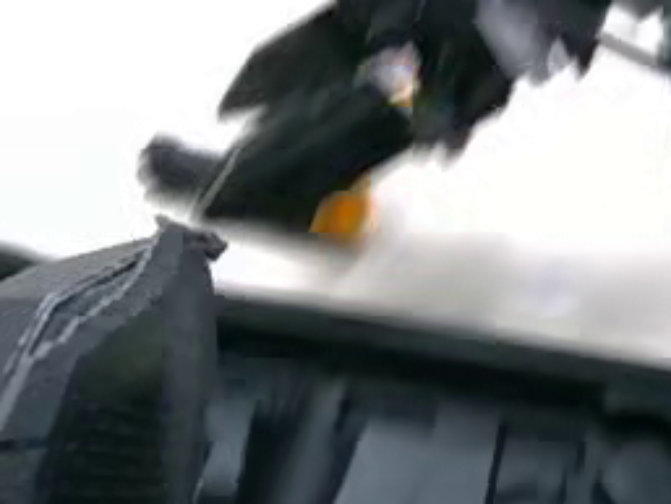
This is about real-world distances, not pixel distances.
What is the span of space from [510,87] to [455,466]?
0.400ft

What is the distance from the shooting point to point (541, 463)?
29.9 cm

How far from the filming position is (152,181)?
355 millimetres

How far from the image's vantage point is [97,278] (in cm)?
8.2

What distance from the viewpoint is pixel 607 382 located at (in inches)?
12.67

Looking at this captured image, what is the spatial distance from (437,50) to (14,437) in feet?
0.85

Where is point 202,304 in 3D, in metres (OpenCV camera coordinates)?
(-0.012, 0.005, 0.095)

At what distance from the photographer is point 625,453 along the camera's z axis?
0.976ft

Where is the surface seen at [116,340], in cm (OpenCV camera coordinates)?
(-1.5, 0.6, 7.3)

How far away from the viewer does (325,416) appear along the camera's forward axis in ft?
1.01

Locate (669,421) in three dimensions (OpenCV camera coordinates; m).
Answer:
(0.106, 0.054, 0.313)

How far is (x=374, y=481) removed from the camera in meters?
0.29

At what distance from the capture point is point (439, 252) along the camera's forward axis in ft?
1.30

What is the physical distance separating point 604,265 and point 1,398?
1.178ft

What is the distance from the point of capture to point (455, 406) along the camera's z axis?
314 mm
